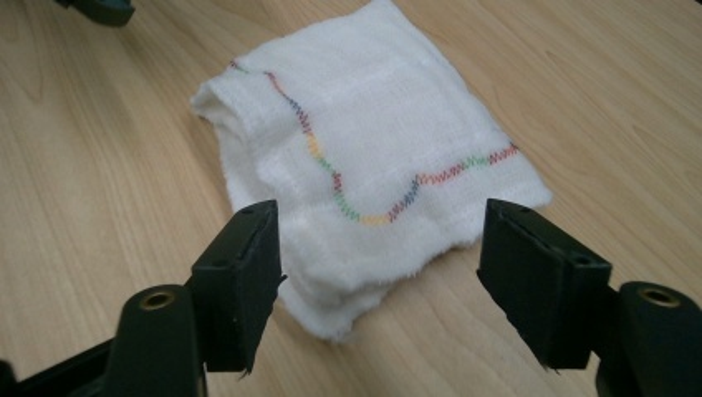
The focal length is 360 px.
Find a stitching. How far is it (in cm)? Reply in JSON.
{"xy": [476, 161], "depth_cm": 18.1}
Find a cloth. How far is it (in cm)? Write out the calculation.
Location: (361, 138)
Endpoints: (278, 40), (426, 262)
Size in the image = √((426 - 278)² + (262 - 40)²) = 267 px
True size ≈ 13.4 cm
Depth = focal length · true size / size in the image = 360 · 13.4 / 267 = 18.1 cm
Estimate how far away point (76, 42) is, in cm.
20.4
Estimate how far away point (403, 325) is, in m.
0.154
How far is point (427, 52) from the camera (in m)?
0.198
